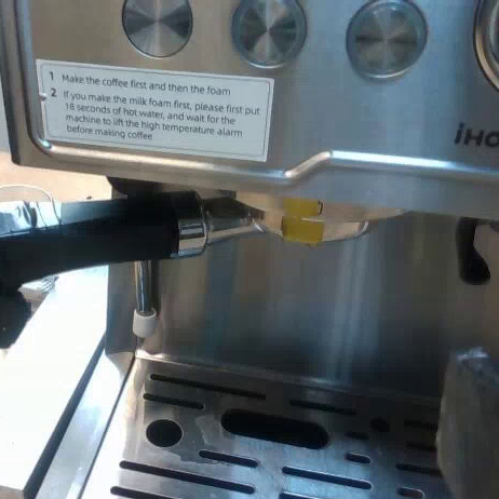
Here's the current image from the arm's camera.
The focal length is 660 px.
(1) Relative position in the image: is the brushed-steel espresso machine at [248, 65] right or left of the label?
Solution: right
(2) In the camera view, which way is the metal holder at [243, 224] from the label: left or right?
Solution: right
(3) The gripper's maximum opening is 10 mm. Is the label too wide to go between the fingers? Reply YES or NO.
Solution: YES
